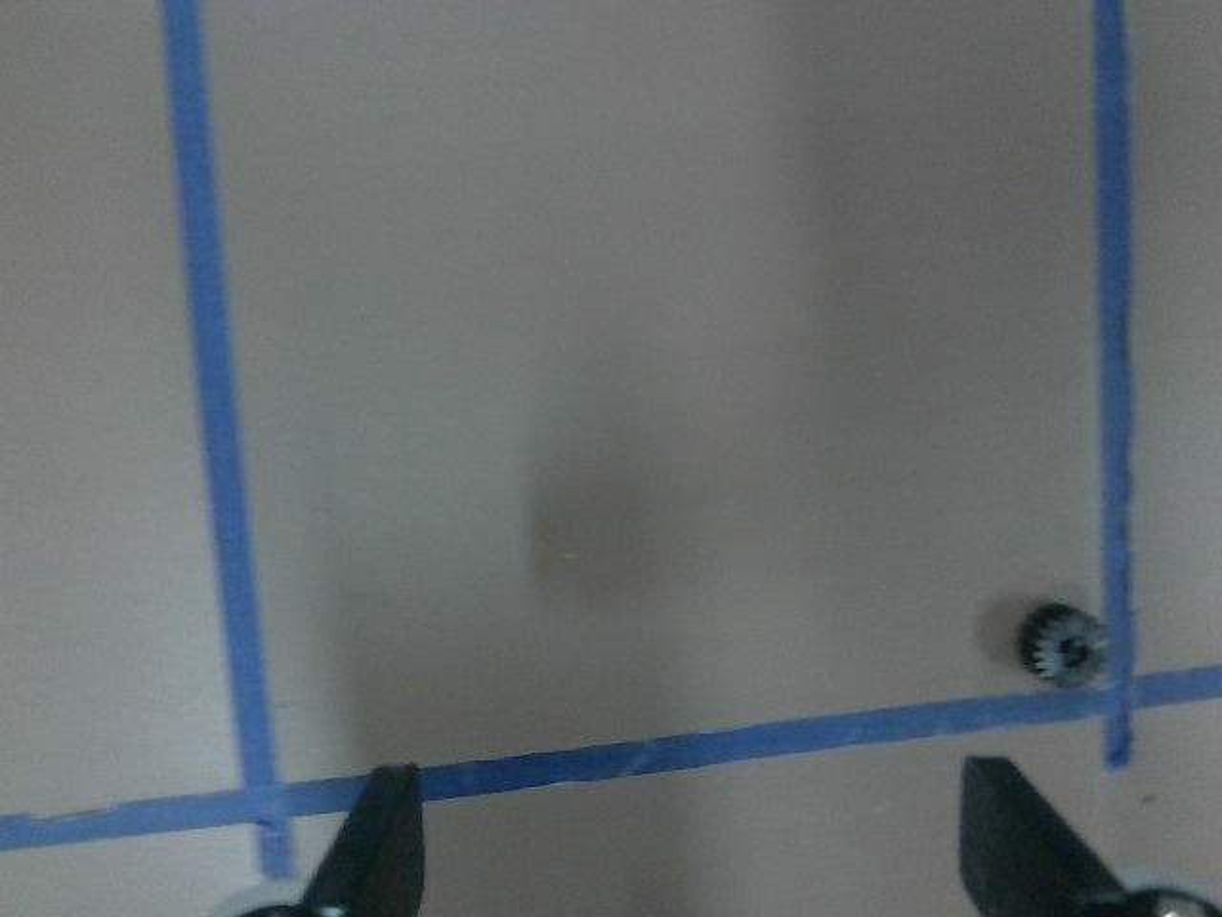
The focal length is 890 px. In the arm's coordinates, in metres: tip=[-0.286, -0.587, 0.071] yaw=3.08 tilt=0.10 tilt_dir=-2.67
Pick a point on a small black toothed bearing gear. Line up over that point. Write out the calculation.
Small black toothed bearing gear: pixel (1062, 640)
Where the gripper would land: (640, 657)
Offset right in the picture ≈ 0.117 m
Offset up in the picture ≈ 0.000 m
Picture right, in the arm's axes = (cos(yaw), sin(yaw)) = (cos(3.08), sin(3.08)) = (-0.998, 0.062)
Picture up, in the arm's axes = (-sin(yaw), cos(yaw)) = (-0.062, -0.998)
Move = offset right * picture right + offset up * picture up = 0.117 * (-0.998, 0.062) + 0.000 * (-0.062, -0.998) = (-0.117, 0.007) m
Target = tip + move = (-0.286, -0.587) + (-0.117, 0.007) = (-0.403, -0.580) m
Length of the move = sqrt((-0.117)^2 + 0.007^2) = 0.117 m
Lined up before moving (within 0.02 m)? 0.117 >= 0.02, so no
